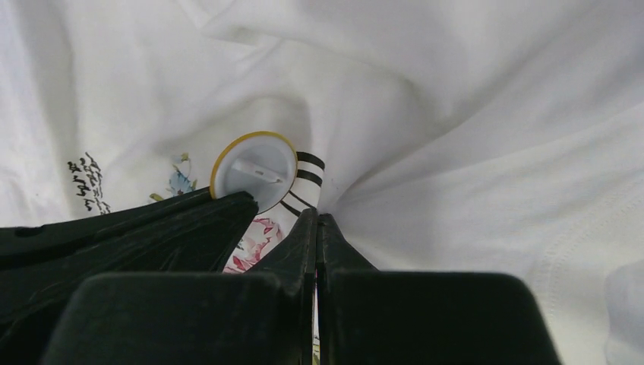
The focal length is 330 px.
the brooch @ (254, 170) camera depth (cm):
14.6
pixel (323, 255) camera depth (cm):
9.3
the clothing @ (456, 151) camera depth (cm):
14.1
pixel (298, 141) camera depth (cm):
17.5
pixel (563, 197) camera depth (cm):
13.1
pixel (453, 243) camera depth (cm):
15.4
